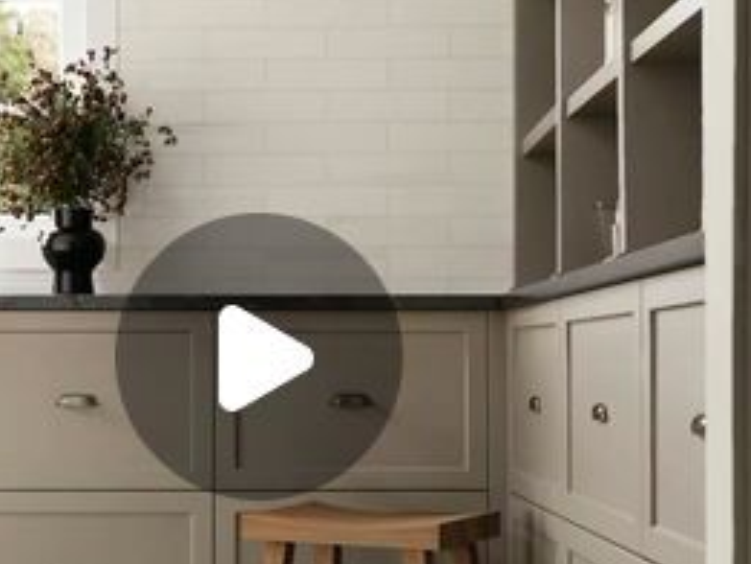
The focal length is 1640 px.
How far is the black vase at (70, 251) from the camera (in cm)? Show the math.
Edge pixels: (72, 205), (72, 296)
Actual span ≈ 22.2 cm
Span in pixels = 296 - 205 = 91 px
Distance from the camera = focal length × actual span / span in pixels = 1640 × 22.2 / 91 = 400.1 cm
